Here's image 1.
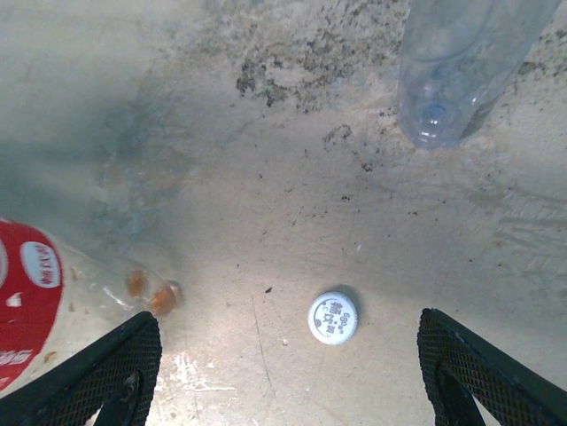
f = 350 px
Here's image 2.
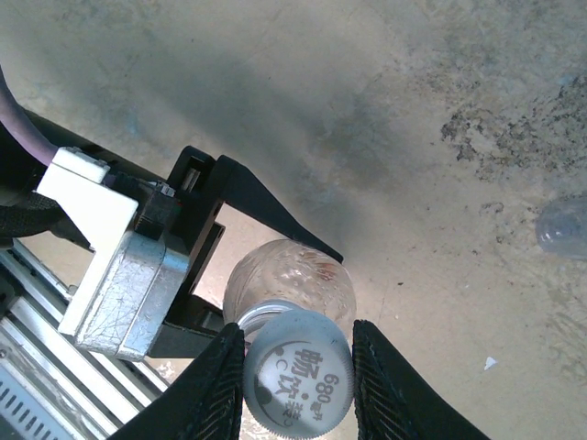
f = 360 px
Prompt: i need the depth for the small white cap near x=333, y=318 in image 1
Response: Roughly 7.9 in

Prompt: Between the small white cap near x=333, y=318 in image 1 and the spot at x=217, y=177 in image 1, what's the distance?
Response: Roughly 5.0 in

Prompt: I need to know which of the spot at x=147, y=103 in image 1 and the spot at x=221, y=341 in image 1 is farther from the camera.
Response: The spot at x=147, y=103 in image 1

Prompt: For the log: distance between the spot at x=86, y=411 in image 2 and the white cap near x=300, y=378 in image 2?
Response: Roughly 16.0 in

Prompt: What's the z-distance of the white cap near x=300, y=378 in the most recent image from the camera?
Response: Roughly 3.5 in

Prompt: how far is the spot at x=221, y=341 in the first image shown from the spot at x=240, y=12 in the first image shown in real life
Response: Roughly 10.3 in

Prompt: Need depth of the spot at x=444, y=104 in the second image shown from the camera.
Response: Roughly 14.1 in

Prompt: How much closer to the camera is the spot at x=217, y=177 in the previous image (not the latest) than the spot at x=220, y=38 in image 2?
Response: 5.0 in

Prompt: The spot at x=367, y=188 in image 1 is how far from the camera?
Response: Roughly 9.1 in

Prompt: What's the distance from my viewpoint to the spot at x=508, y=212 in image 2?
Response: Roughly 13.7 in

